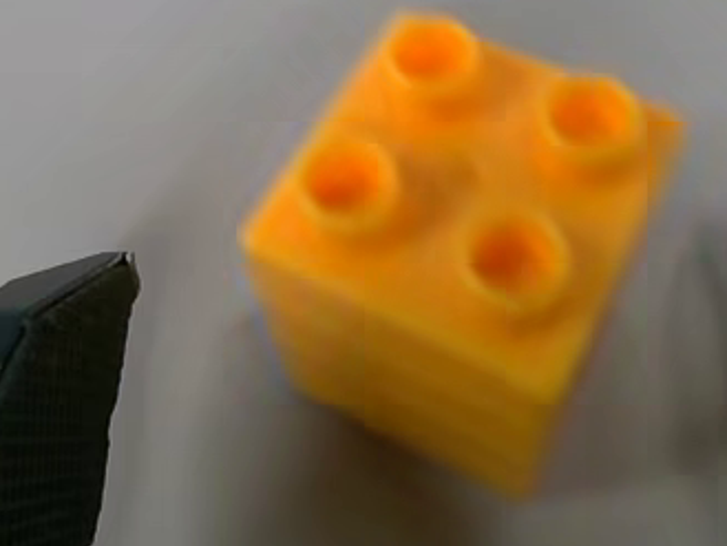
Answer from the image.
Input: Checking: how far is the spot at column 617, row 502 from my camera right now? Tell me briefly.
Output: From the viewpoint of this photo, the spot at column 617, row 502 is 0.101m away.
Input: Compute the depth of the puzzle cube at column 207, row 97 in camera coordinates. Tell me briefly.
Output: I can't find the puzzle cube in this picture.
